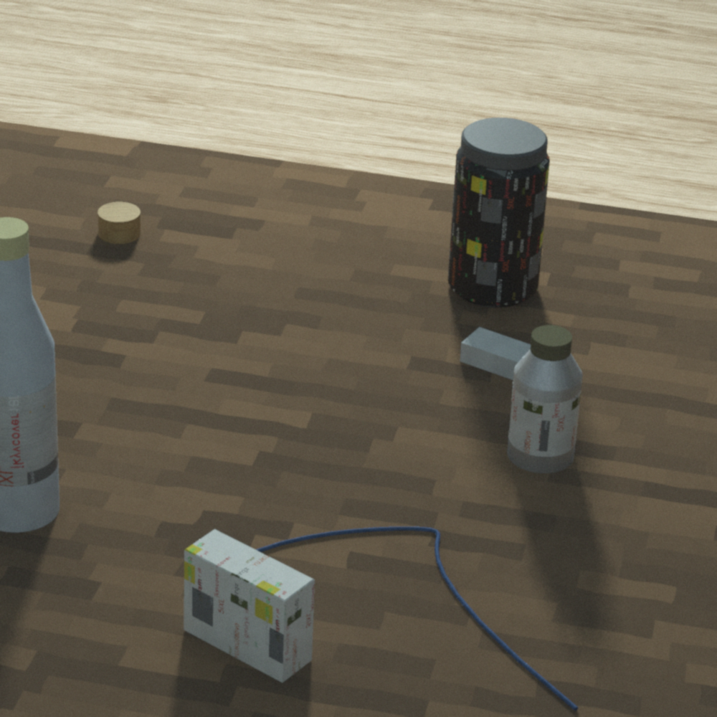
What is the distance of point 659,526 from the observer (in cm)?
174.6

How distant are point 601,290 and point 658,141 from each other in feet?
6.874

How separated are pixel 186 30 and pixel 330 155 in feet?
1.816

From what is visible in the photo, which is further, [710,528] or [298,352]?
[298,352]

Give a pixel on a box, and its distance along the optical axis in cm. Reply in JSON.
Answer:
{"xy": [249, 605], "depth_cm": 156.6}

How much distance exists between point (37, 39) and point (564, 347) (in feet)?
9.006

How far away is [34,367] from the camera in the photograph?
1.643 metres

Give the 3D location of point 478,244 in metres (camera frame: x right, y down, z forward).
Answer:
(0.099, -0.094, 1.971)

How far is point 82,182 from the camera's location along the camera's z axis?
7.106 ft

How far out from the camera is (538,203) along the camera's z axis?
1.962 metres

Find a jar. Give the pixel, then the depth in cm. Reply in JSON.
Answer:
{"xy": [498, 212], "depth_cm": 195.0}

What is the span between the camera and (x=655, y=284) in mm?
2049

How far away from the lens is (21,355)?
1.637 metres

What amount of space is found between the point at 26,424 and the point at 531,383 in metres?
0.373

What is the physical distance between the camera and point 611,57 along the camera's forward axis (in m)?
4.374

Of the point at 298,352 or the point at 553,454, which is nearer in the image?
the point at 553,454

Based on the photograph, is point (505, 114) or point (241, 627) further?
point (505, 114)

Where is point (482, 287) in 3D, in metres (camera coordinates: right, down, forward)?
(0.103, -0.059, 1.990)

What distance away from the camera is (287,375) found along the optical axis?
6.239 ft
